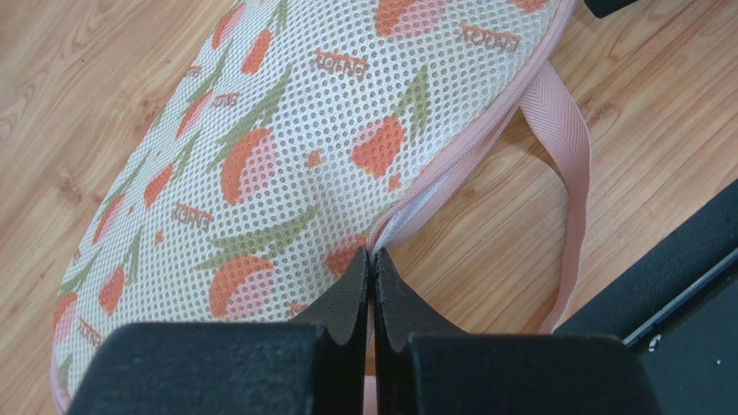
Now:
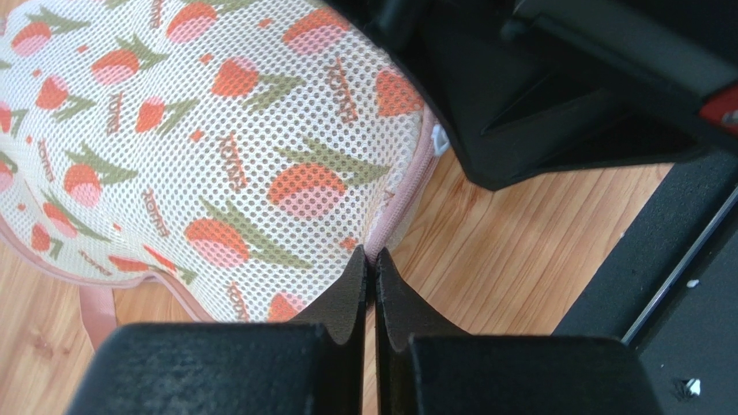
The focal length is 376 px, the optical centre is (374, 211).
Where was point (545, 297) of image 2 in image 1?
[648, 219]
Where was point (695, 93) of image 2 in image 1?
moved
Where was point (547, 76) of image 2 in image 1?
out of view
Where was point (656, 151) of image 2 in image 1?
moved
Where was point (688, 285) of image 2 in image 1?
out of view
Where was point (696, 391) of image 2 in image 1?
out of view
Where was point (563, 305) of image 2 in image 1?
[664, 229]
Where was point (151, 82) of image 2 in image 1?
out of view
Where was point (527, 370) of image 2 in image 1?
on the gripper
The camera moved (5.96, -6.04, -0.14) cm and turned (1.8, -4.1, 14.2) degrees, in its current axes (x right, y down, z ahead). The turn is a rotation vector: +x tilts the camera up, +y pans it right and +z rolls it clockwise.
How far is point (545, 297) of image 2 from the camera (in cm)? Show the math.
Match in image 1: (648, 219)
Lens distortion: small
With the camera's turn undone = (648, 219) rotated by (-1.8, 4.1, -14.2) degrees = (685, 157)
Shift in x = 685 - 545 = 140 px
Pixels from centre = 685 - 374 = 311 px
Depth = (focal length · move right - pixels from centre · move ahead) / shift = (376 · 5.96 - 311 · (-0.14)) / 140 = (2240.96 - (-43.54)) / 140 = 2284.5 / 140 = 16.3 cm
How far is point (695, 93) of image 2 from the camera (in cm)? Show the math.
Match in image 1: it moved, so can't triangulate
Estimated depth ≈ 5.0 cm
